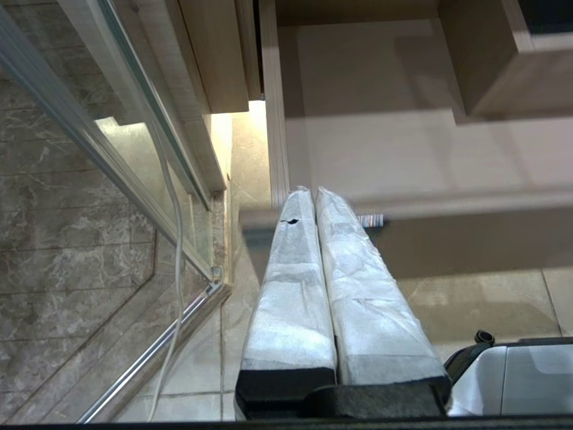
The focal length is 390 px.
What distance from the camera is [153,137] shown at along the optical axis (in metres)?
0.406

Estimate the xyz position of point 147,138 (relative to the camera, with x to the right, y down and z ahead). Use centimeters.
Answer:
(-14.1, -7.6, 38.0)

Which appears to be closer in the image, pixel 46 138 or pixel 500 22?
pixel 500 22

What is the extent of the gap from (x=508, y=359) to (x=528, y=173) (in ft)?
0.734

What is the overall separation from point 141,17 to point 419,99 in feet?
1.135

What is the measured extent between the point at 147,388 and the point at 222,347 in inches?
5.22

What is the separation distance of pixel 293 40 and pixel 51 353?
60.7 centimetres

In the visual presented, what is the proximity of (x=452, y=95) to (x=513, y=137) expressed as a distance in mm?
91

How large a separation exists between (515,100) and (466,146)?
0.074 metres

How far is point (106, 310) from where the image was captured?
0.625 meters

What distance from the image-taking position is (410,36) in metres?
0.540

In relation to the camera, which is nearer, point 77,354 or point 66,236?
point 77,354

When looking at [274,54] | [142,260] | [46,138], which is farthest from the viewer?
[46,138]

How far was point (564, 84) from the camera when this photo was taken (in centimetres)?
43.4

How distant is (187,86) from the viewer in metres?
0.445

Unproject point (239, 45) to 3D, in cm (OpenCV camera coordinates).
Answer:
(-5.8, -20.1, 46.0)

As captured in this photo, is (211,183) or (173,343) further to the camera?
(211,183)

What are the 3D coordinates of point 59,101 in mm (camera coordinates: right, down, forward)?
(-128, -64, 211)

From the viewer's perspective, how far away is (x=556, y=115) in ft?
1.605

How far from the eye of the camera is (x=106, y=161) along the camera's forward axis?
26.6cm

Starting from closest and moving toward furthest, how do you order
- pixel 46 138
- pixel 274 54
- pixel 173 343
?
1. pixel 274 54
2. pixel 173 343
3. pixel 46 138

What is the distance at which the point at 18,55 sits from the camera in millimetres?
177

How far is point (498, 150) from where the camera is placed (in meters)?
0.484
